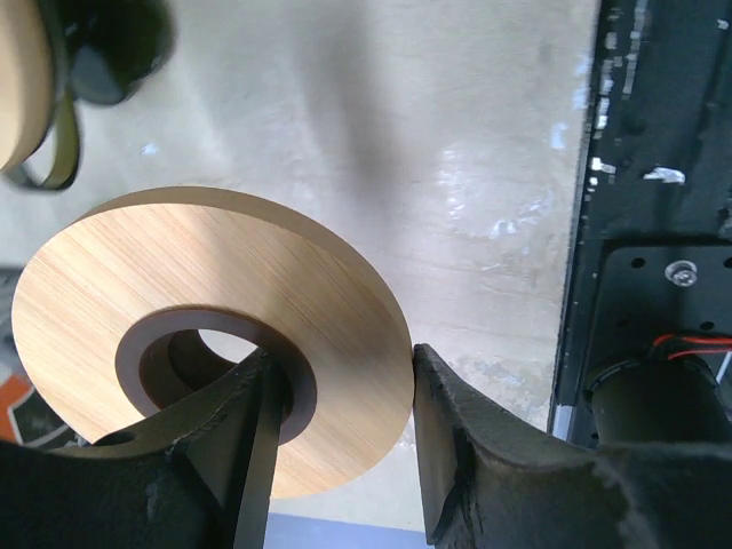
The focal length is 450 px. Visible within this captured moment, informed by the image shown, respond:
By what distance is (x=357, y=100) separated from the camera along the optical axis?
211 mm

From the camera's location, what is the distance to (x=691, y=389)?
9.07 inches

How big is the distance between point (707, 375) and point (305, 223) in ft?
0.83

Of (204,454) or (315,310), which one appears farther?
(315,310)

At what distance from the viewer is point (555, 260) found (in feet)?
0.80

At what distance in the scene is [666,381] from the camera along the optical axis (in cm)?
23.5

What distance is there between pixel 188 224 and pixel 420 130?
0.14 m

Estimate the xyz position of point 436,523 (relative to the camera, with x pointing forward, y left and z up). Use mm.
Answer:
(95, -14, -53)

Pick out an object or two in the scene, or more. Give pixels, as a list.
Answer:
- round bamboo ring (229, 263)

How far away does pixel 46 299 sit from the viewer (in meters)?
0.12

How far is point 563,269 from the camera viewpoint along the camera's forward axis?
0.803ft

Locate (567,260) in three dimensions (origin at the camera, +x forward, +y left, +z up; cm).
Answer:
(24.1, -10.7, 1.0)

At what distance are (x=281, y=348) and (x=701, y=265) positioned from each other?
8.50 inches

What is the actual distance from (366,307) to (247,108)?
0.507 ft

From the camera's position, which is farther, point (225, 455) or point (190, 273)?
point (190, 273)

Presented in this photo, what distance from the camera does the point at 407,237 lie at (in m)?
0.25

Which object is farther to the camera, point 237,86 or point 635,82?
point 237,86

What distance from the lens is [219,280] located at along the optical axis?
0.11m
